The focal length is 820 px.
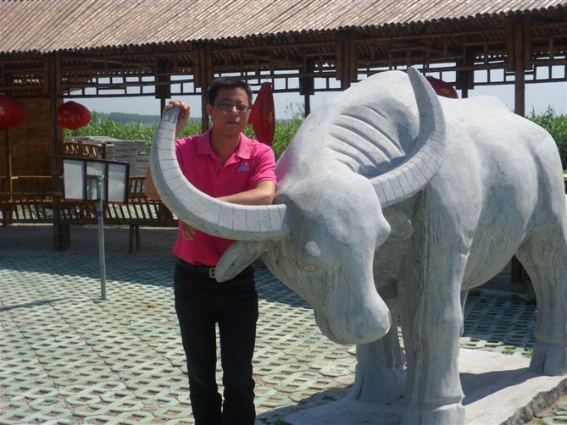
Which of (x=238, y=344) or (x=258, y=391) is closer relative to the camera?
(x=238, y=344)

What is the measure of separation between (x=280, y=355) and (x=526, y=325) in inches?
86.3

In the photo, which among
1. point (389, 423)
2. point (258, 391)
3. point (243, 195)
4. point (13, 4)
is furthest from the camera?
point (13, 4)

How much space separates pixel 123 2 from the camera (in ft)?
38.7

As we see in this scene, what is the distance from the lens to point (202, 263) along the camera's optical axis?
10.8 feet

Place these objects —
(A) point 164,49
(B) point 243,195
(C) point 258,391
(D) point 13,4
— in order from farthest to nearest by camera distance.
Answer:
(D) point 13,4 > (A) point 164,49 > (C) point 258,391 > (B) point 243,195

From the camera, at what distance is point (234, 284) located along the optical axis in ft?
10.9

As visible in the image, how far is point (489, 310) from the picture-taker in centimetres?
735

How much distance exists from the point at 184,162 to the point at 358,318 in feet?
3.20

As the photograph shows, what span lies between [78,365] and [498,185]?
3209mm

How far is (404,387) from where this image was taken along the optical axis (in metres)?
4.46

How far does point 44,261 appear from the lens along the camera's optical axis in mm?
10311

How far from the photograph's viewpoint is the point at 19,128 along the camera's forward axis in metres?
16.2

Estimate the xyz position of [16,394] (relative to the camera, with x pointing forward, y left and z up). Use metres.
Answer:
(5.00, 1.63, -1.12)

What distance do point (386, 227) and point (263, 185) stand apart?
492 millimetres

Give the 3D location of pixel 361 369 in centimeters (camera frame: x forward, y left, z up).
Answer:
(443, -42, -85)

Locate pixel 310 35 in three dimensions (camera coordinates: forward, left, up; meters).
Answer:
(9.66, -0.32, 2.10)

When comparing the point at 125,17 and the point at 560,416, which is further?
the point at 125,17

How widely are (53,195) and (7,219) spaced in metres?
2.44

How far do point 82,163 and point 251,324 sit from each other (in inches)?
241

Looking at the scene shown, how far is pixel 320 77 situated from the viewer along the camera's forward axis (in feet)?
41.0

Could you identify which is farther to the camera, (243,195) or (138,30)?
(138,30)

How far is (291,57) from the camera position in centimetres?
1302
